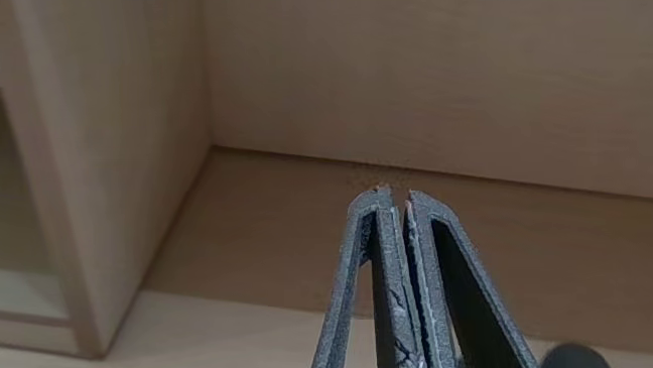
How far does pixel (533, 144) lie from the point of view of this shot? -> About 118.8 cm
At what distance from the camera does pixel (111, 99) appear? -> About 81.8 cm
Estimate depth: pixel (609, 43). -> About 105.7 cm
Depth check: is pixel (233, 129) in front of pixel (258, 256) from the camera's point of view? -> No
Please report the distance between the lens and pixel (514, 267). -> About 105.5 cm
What's the camera depth reading for pixel (418, 58)? -> About 112.7 cm
